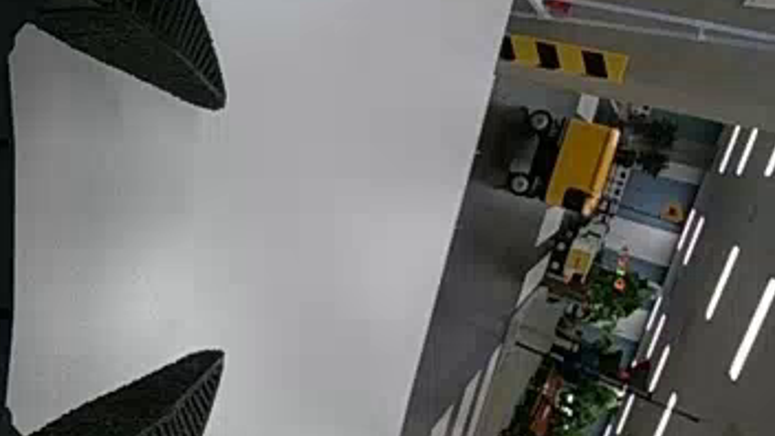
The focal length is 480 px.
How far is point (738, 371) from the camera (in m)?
5.33
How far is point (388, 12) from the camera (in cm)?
29.6
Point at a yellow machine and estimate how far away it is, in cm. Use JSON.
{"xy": [591, 137], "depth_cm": 377.4}
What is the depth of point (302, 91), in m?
0.25
